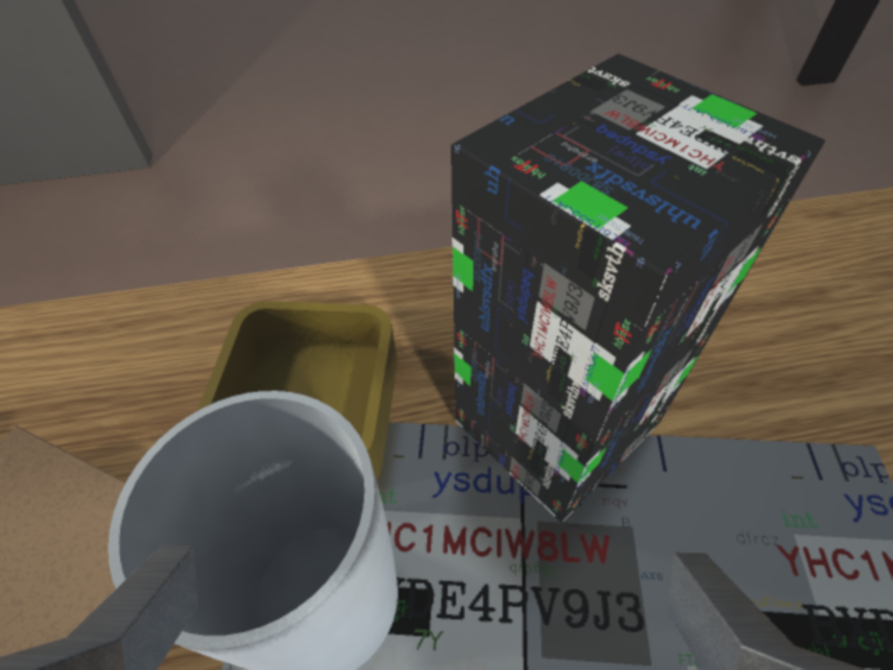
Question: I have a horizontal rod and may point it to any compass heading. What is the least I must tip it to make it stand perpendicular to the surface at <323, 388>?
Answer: around 90°

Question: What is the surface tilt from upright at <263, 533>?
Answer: around 3°

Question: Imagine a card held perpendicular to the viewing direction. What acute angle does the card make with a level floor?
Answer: around 38°

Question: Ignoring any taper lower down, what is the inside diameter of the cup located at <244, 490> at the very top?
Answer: around 7.1 cm

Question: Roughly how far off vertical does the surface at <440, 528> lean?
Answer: around 90°

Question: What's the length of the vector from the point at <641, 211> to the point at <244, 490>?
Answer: around 18.2 cm

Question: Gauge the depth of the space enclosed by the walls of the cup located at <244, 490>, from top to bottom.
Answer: around 11.9 cm

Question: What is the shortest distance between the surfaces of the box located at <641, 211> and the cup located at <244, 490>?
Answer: around 7.0 cm

